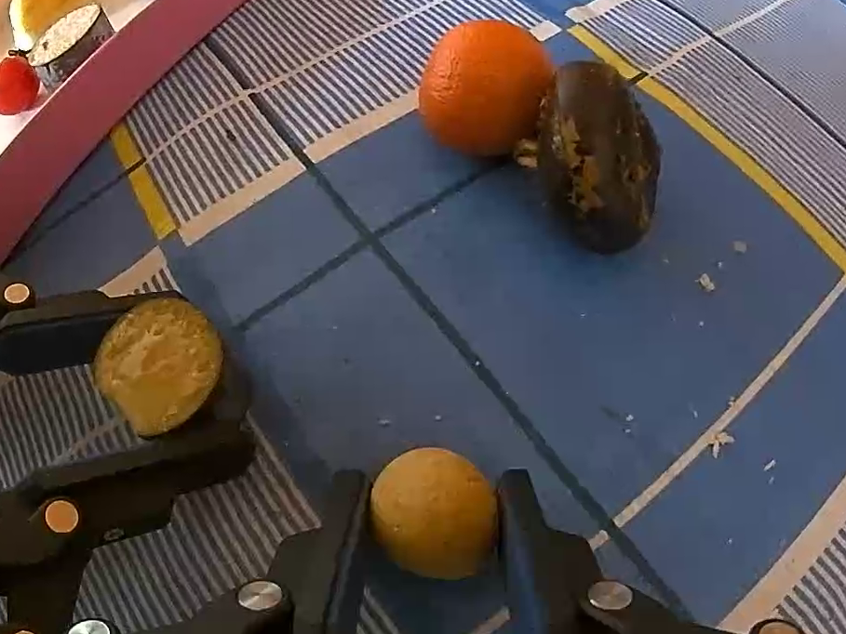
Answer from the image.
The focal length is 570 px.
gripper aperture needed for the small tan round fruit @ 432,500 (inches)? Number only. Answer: 1.0
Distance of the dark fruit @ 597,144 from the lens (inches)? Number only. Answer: 4.6
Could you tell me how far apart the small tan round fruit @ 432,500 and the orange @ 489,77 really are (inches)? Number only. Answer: 4.1
